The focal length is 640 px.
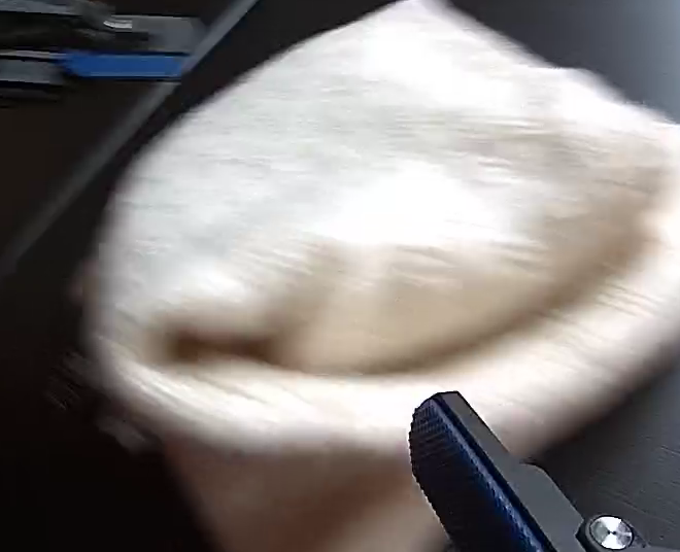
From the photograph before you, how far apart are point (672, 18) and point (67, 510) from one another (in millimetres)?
439

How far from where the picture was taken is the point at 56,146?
19.97 inches

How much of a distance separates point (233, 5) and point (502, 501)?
21.26 inches

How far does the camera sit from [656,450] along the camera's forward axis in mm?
205

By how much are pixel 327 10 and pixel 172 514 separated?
38.4 cm

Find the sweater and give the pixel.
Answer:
(404,185)

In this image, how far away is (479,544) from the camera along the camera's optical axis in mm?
100

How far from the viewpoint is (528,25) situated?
37.2cm

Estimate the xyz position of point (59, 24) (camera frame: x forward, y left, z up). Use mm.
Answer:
(211, 104, 97)

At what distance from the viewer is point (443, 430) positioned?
0.377ft

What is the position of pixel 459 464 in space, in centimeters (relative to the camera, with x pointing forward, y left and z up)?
(10.8, -2.3, -3.3)

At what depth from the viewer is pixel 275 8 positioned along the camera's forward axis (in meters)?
0.504

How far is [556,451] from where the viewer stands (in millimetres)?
220

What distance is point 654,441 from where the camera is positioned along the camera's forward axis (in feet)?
0.680

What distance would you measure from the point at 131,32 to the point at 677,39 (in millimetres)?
306
